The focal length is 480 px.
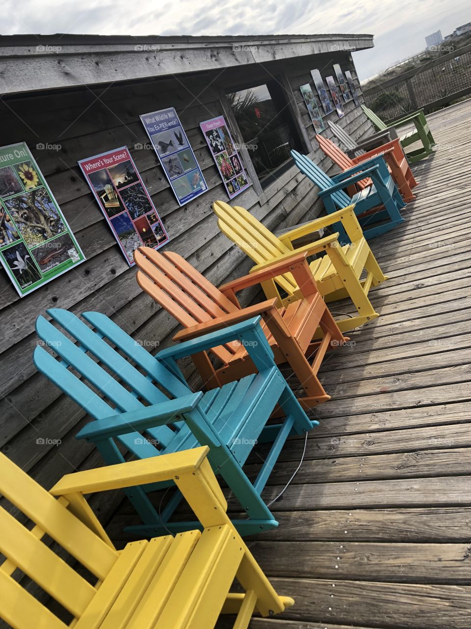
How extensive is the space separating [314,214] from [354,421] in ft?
12.9

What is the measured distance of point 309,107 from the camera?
6.19m

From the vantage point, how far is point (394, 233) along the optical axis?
4312 mm

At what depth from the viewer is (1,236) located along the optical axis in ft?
6.65

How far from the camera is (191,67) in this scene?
10.1ft

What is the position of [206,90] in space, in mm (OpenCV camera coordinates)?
(-236, -1804, 3846)

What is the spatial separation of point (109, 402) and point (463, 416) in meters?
1.64

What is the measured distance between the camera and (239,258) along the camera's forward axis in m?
3.77

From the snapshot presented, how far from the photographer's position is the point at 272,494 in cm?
195

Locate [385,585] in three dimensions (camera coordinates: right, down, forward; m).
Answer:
(0.43, 0.77, 1.36)

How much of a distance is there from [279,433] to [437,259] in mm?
1970

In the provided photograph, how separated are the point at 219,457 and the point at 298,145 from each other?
16.8ft

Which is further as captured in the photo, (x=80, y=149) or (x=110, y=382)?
(x=80, y=149)

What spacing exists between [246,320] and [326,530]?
885mm

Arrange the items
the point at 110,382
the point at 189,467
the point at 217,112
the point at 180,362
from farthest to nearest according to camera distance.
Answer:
the point at 217,112 > the point at 180,362 > the point at 110,382 > the point at 189,467

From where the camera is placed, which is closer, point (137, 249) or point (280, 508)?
point (280, 508)

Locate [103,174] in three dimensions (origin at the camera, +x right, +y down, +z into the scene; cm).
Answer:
(-73, -77, 264)

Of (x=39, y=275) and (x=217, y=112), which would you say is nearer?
(x=39, y=275)

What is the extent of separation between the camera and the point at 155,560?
4.42 ft

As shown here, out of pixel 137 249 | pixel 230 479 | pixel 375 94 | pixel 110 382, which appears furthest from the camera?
pixel 375 94

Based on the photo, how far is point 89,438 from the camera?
183 cm

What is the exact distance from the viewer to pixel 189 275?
2682mm

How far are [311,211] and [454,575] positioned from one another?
186 inches
